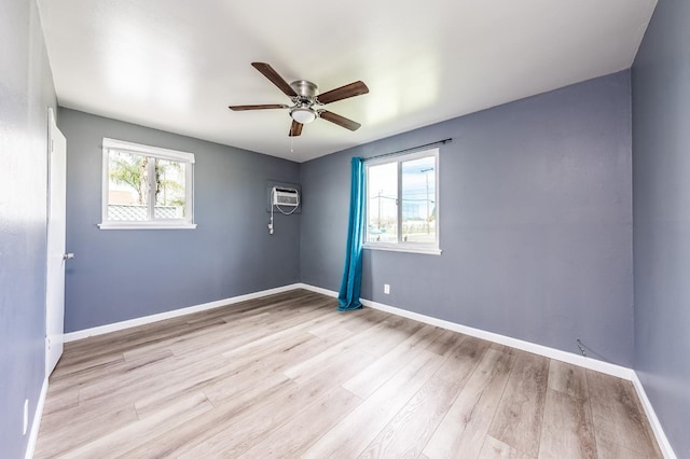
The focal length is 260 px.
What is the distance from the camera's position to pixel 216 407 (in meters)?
1.67

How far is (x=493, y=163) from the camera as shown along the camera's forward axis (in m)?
2.62

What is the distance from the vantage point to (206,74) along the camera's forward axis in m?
2.07

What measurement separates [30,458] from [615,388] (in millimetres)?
3589

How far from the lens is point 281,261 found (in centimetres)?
452

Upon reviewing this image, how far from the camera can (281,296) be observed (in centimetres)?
420

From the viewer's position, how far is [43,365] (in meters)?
1.74

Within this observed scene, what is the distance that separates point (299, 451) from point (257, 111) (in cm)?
285

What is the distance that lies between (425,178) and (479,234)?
0.95 m

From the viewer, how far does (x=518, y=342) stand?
2.46 meters

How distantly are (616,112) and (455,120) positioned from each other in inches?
50.5

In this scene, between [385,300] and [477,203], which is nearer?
[477,203]

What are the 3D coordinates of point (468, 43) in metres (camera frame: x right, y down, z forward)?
(0.83, -1.25, 1.72)

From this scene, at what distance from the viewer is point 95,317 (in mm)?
2758

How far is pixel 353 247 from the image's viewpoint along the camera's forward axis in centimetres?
371

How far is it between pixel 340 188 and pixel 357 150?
65 centimetres

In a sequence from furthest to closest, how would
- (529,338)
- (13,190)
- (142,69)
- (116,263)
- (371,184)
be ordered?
(371,184)
(116,263)
(529,338)
(142,69)
(13,190)

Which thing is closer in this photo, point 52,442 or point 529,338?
point 52,442

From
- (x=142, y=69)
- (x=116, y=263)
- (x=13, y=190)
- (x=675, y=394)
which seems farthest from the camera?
(x=116, y=263)

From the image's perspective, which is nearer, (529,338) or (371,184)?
(529,338)

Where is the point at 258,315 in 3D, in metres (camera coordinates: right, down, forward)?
(-1.14, 1.12, 3.35)

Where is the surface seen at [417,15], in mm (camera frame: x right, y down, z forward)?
(426, -1254, 1497)

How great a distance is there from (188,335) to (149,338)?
0.37 metres
